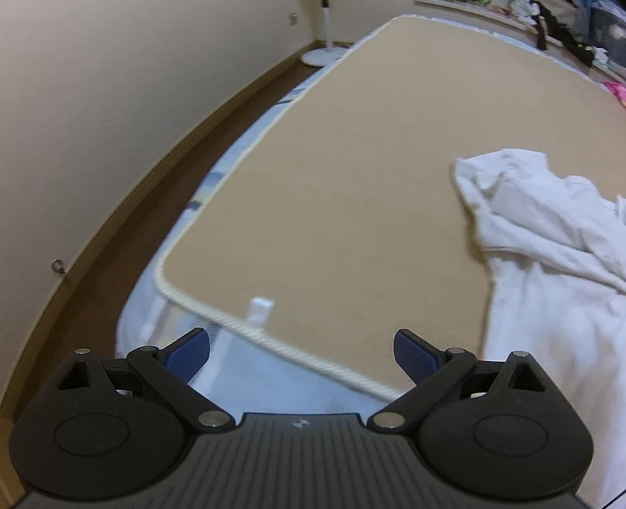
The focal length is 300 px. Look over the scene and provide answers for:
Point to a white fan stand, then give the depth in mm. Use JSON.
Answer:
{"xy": [324, 52], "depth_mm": 1657}

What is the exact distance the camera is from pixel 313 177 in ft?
1.268

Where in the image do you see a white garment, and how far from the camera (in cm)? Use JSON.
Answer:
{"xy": [552, 257], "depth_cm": 26.1}

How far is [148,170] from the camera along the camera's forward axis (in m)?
1.059

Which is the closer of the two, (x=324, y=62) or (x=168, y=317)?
(x=168, y=317)

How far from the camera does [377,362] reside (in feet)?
0.818

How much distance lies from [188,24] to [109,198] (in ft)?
2.722

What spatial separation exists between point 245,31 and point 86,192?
1.135 meters

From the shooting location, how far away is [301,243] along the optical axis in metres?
0.329

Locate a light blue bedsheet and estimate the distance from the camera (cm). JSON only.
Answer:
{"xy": [272, 377], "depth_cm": 25.0}

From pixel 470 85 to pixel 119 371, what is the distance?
0.775 meters

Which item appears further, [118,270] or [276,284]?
[118,270]

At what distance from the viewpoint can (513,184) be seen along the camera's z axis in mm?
320

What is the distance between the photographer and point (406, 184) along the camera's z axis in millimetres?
367

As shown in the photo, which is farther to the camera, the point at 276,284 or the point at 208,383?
the point at 276,284

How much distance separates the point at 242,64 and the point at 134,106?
26.91 inches

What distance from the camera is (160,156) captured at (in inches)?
42.94

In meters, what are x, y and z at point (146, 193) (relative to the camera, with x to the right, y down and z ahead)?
(-0.688, -0.257, 1.081)

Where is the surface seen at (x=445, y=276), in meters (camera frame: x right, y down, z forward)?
(0.139, 0.022, 0.290)

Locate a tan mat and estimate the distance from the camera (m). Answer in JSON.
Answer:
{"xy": [352, 173], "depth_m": 0.386}

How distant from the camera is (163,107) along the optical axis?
1.018 m

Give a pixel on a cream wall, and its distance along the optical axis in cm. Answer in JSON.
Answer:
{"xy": [112, 92], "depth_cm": 77.6}
